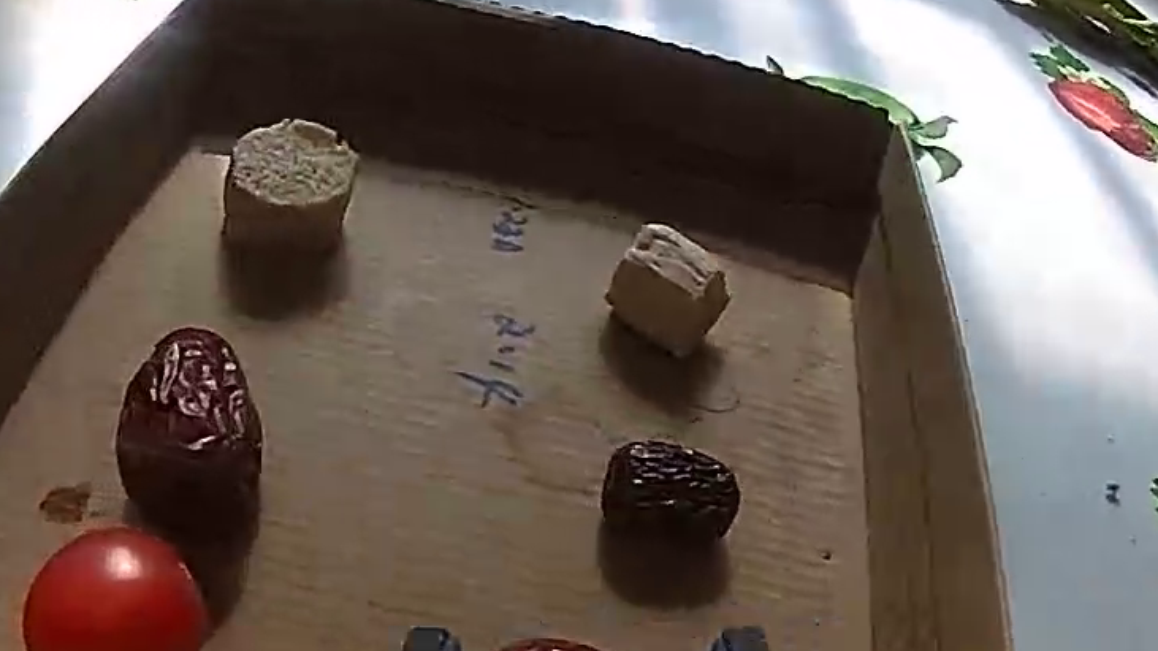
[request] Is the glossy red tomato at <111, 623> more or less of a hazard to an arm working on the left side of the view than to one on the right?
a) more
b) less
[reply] a
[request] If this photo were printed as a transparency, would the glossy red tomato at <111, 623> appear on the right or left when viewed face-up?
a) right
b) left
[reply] b
